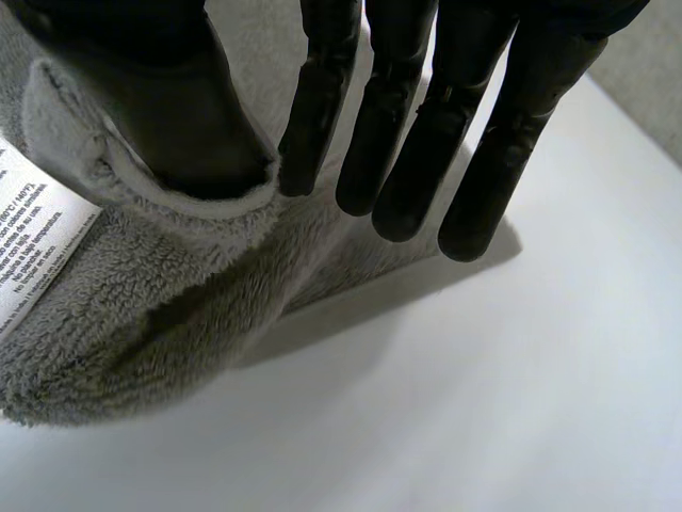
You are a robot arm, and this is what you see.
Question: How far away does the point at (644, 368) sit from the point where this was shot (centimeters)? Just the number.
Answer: 29

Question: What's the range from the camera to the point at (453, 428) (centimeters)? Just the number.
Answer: 21

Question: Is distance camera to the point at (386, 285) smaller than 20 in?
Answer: Yes

